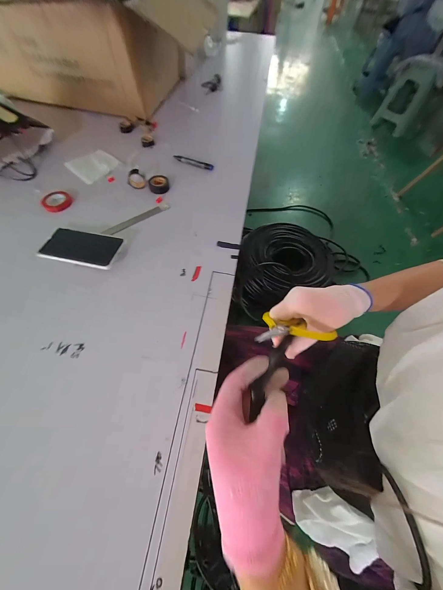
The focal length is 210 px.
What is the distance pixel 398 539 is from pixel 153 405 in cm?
45.1

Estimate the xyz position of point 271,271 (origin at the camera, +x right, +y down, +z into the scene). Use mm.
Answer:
(241, -116, 1043)

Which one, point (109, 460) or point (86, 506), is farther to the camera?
point (109, 460)

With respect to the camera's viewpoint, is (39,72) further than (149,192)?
Yes

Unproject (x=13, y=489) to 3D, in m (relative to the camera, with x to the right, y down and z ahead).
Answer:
(-0.338, 0.316, 0.349)

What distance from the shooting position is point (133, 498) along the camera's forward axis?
1.268ft

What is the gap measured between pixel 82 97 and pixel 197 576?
157.6cm

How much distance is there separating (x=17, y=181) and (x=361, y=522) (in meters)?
0.954

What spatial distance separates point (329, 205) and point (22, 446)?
201.5 cm

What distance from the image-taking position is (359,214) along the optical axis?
1679mm

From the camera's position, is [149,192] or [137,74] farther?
[137,74]

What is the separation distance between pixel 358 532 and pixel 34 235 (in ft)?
2.555

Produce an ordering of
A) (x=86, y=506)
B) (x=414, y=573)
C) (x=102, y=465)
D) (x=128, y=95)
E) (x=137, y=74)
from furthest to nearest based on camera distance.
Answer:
(x=137, y=74) > (x=128, y=95) > (x=102, y=465) > (x=86, y=506) > (x=414, y=573)

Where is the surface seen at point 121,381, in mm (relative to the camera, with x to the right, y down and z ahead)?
(-242, 209, 518)

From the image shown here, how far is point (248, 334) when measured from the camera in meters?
0.454

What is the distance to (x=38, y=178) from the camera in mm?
559

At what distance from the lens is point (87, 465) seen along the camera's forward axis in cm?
40.7

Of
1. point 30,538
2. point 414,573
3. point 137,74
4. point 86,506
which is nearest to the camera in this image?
point 414,573

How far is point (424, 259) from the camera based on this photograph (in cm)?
171.3

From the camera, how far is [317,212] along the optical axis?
5.535 ft

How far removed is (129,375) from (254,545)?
453mm

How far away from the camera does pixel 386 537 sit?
22.2cm

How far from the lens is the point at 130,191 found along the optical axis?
54.7 cm
